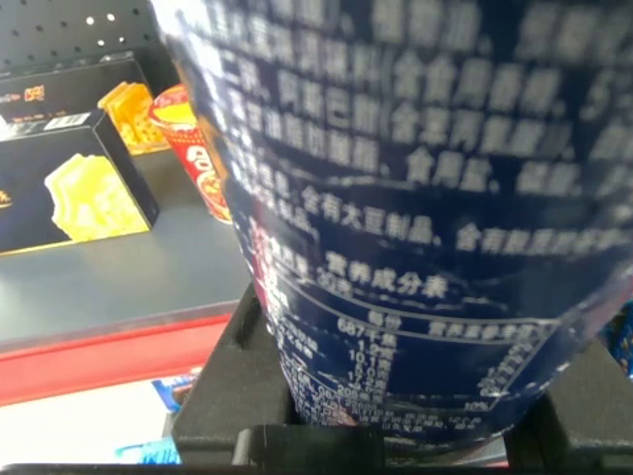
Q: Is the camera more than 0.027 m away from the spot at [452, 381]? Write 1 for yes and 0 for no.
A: 1
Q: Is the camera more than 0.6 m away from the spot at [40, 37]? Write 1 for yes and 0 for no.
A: 0
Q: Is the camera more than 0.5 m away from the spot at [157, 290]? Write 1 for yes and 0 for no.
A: 0
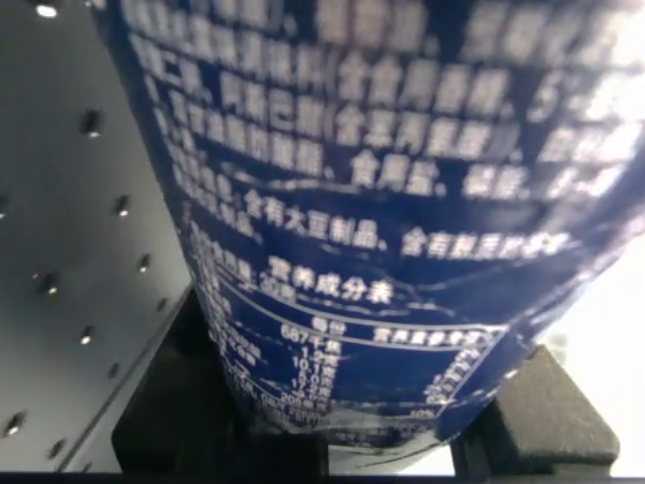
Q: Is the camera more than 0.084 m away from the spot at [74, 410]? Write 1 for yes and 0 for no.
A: 1
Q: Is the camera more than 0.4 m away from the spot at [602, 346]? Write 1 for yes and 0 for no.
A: 0
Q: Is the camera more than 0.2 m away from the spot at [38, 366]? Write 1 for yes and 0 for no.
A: 0
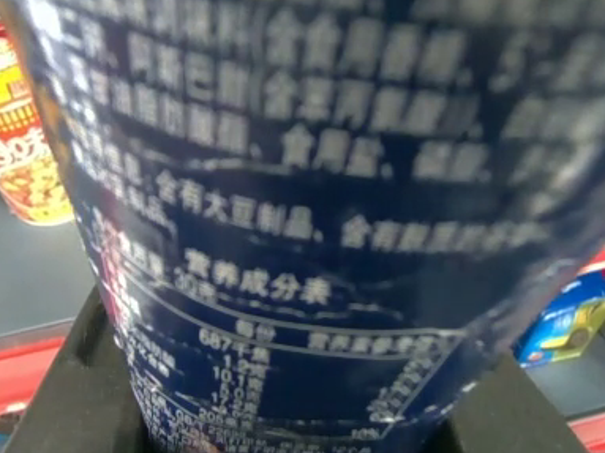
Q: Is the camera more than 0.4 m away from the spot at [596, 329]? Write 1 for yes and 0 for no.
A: 1
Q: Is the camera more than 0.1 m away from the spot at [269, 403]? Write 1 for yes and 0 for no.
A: 0
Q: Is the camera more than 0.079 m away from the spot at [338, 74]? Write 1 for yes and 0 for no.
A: 0
